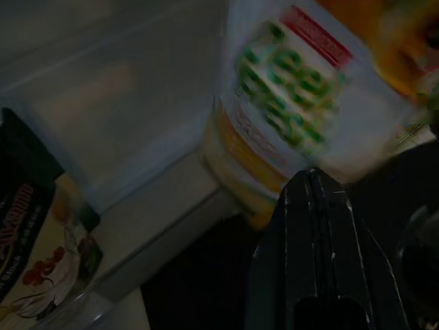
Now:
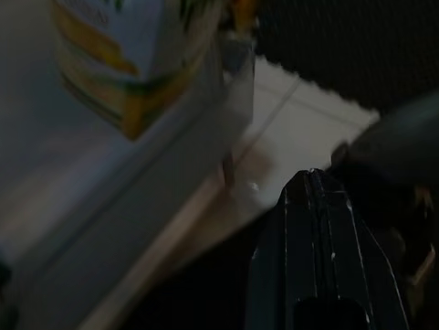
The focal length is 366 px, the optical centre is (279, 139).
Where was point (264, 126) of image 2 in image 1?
hidden
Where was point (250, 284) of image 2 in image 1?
on the gripper
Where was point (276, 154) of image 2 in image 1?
hidden
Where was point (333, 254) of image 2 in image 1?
on the gripper
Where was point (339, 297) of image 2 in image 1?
on the gripper
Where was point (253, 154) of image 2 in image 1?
hidden
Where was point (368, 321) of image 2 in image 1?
on the gripper
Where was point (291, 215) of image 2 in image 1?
on the gripper
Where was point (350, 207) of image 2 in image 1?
on the gripper
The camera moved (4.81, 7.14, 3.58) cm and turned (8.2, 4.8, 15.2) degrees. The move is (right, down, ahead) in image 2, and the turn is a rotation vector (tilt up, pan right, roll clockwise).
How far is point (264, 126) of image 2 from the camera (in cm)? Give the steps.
Match in image 1: hidden, so can't triangulate
Depth: about 84.7 cm
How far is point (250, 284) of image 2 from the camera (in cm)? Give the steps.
Match in image 1: it moves with the camera, so can't triangulate
Depth: about 7.5 cm
